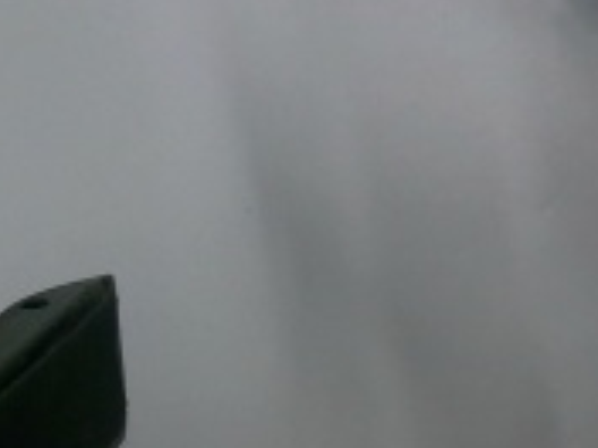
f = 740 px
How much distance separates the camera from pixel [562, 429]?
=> 15.1 centimeters
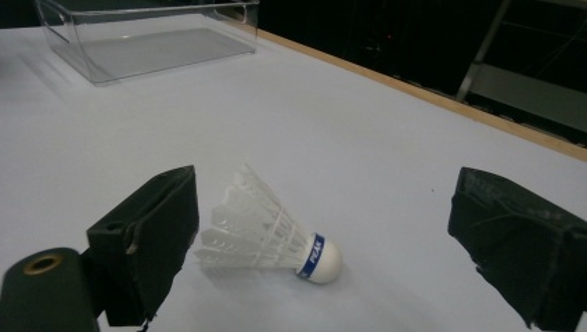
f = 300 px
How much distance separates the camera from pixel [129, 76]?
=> 37.2 centimeters
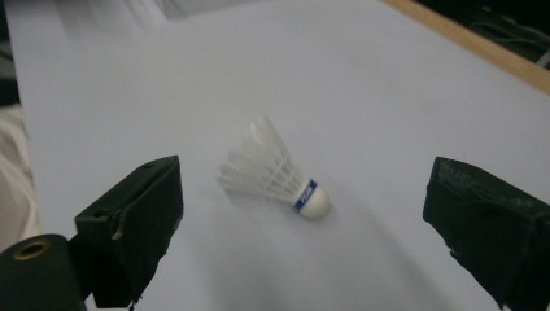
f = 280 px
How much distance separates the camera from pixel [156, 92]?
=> 29.7 centimeters
